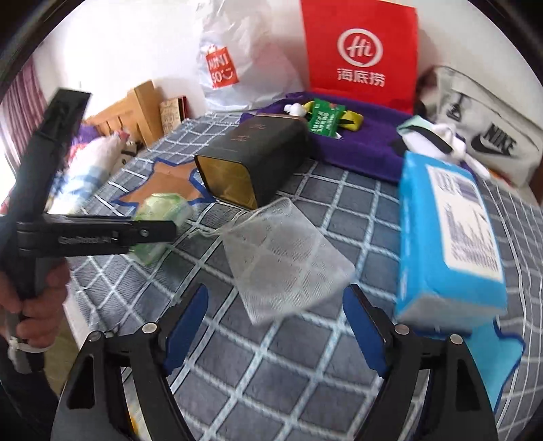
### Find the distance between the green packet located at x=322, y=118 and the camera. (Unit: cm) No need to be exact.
30 centimetres

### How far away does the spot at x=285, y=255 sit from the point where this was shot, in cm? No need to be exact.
18 centimetres

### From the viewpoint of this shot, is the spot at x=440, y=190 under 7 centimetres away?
no

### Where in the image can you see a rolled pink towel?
I can't tell, because I don't see any rolled pink towel.

